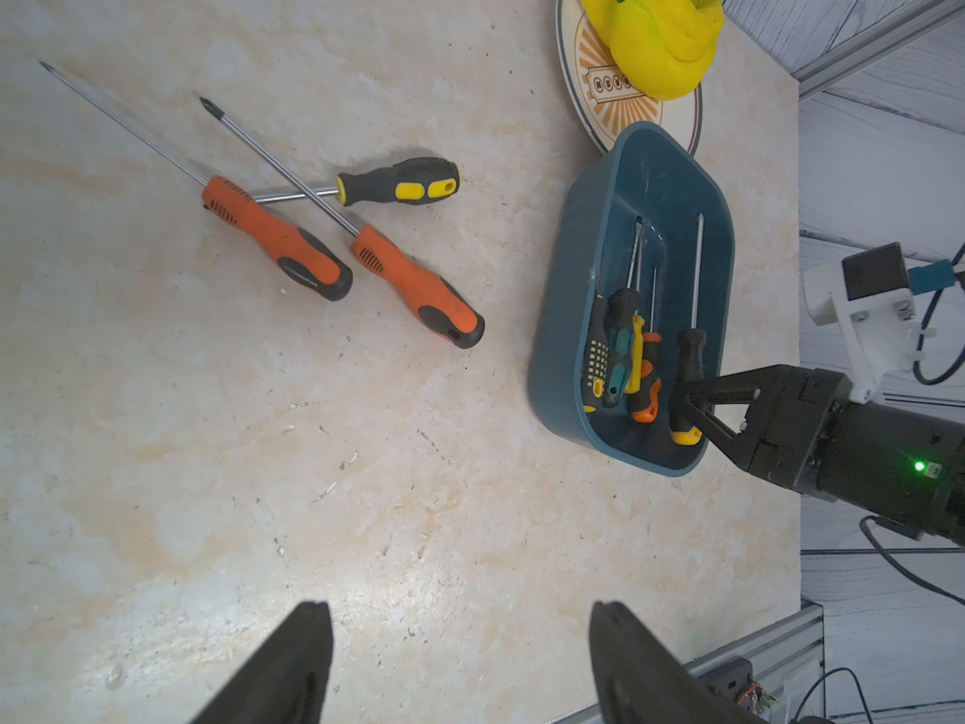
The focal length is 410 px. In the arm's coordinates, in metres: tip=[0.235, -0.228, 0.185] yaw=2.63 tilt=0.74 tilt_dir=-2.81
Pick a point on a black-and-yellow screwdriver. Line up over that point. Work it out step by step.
Black-and-yellow screwdriver: pixel (398, 182)
Going straight down, the gripper lands at: (298, 486)
Error right in the picture ≈ 0.052 m
Error up in the picture ≈ 0.176 m
Picture right, in the arm's axes = (cos(yaw), sin(yaw)) = (cos(2.63), sin(2.63)) = (-0.872, 0.490)
Picture up, in the arm's axes = (-sin(yaw), cos(yaw)) = (-0.490, -0.872)
Move = error right · picture right + error up · picture up = 0.052 · (-0.872, 0.490) + 0.176 · (-0.490, -0.872) = (-0.132, -0.128) m
Goal = tip + move = (0.235, -0.228) + (-0.132, -0.128) = (0.103, -0.356) m
Length of the move = √((-0.132)² + (-0.128)²) = 0.184 m
Lined up to begin with (within 0.02 m)? 0.184 ≥ 0.02, so no
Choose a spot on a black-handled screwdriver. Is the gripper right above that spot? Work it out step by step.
Black-handled screwdriver: pixel (689, 358)
Going straight down, the gripper lands at: (298, 486)
Error right in the picture ≈ 0.284 m
Error up in the picture ≈ 0.079 m
Picture right, in the arm's axes = (cos(yaw), sin(yaw)) = (cos(2.63), sin(2.63)) = (-0.872, 0.490)
Picture up, in the arm's axes = (-sin(yaw), cos(yaw)) = (-0.490, -0.872)
Move = error right · picture right + error up · picture up = 0.284 · (-0.872, 0.490) + 0.079 · (-0.490, -0.872) = (-0.286, 0.070) m
Goal = tip + move = (0.235, -0.228) + (-0.286, 0.070) = (-0.051, -0.158) m
Length of the move = √((-0.286)² + 0.070²) = 0.294 m
Lined up (within 0.02 m)? 0.294 ≥ 0.02, so no
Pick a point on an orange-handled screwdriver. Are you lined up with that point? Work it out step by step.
Orange-handled screwdriver: pixel (275, 242)
Going straight down, the gripper lands at: (298, 486)
Error right in the picture ≈ -0.019 m
Error up in the picture ≈ 0.127 m
Picture right, in the arm's axes = (cos(yaw), sin(yaw)) = (cos(2.63), sin(2.63)) = (-0.872, 0.490)
Picture up, in the arm's axes = (-sin(yaw), cos(yaw)) = (-0.490, -0.872)
Move = error right · picture right + error up · picture up = -0.019 · (-0.872, 0.490) + 0.127 · (-0.490, -0.872) = (-0.046, -0.120) m
Goal = tip + move = (0.235, -0.228) + (-0.046, -0.120) = (0.189, -0.348) m
Length of the move = √((-0.046)² + (-0.120)²) = 0.129 m
Lined up (within 0.02 m)? 0.129 ≥ 0.02, so no
